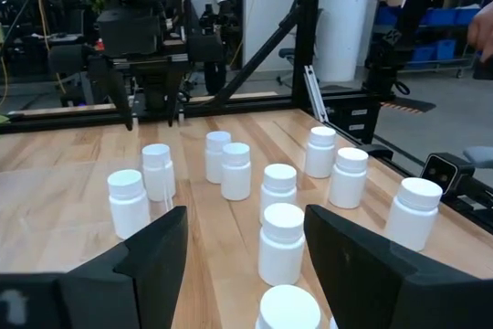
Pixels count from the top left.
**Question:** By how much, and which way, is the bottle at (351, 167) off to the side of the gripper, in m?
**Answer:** 0.144 m right or so.

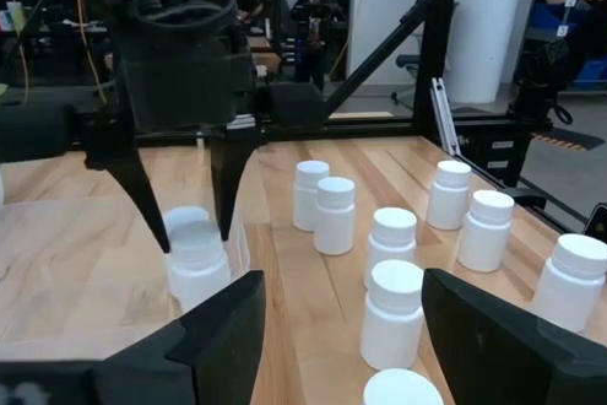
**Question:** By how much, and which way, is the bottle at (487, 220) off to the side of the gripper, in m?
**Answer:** 0.146 m right or so.

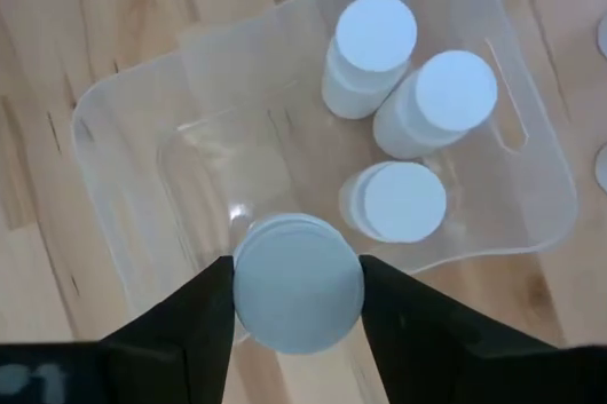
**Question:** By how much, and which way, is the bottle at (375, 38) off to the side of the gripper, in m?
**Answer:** 0.037 m right or so.

